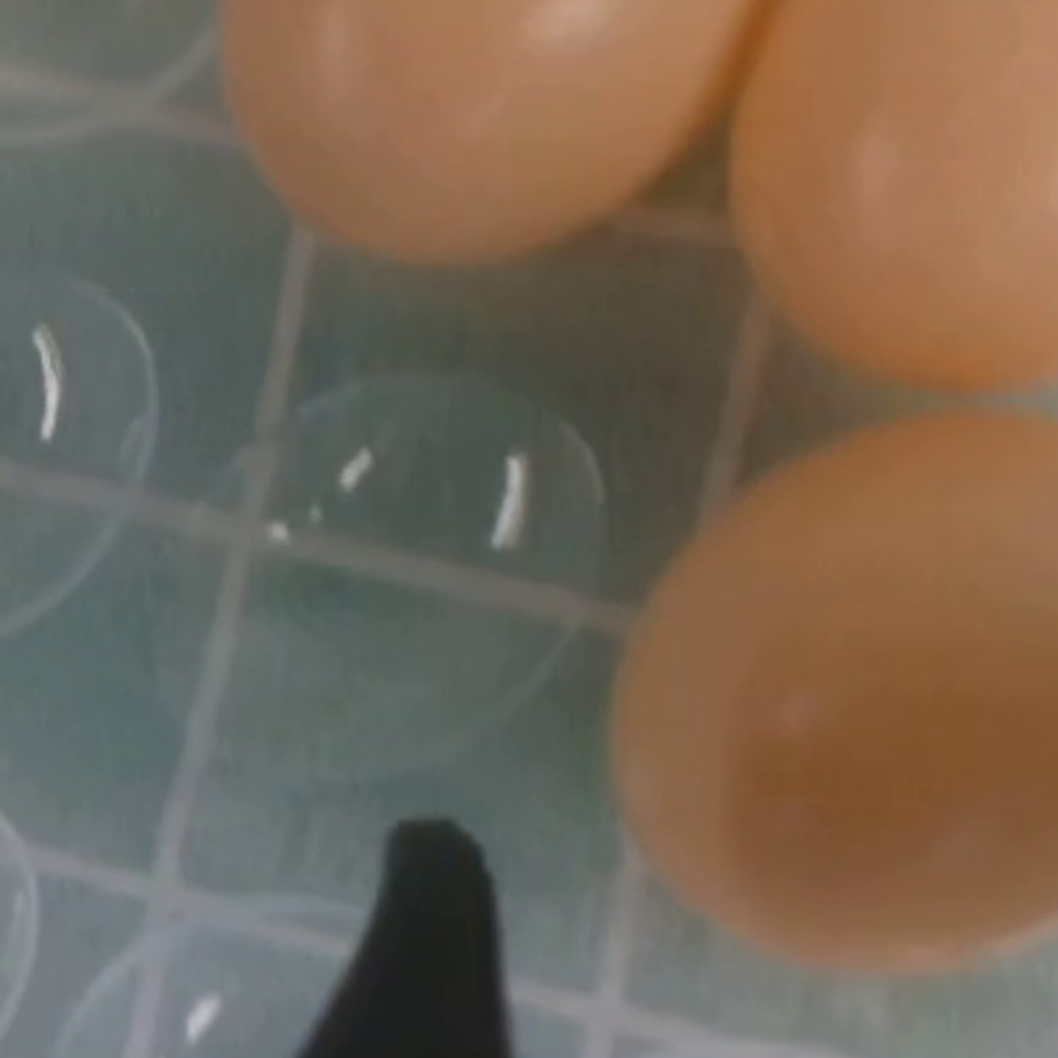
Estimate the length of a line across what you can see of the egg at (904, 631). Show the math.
Physical span: about 4.8 cm
Edges: (904, 421), (904, 970)
Apparent span = 970 - 421 = 549 px
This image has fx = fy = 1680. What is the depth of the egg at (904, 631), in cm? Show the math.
Depth = focal length * physical span / apparent span = 1680 * 4.8 / 549 = 14.7 cm
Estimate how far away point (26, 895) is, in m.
0.199
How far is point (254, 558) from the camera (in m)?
0.193
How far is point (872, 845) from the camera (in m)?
0.145
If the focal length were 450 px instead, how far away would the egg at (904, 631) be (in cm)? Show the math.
Depth = focal length * physical span / apparent span = 450 * 4.8 / 549 = 3.9 cm
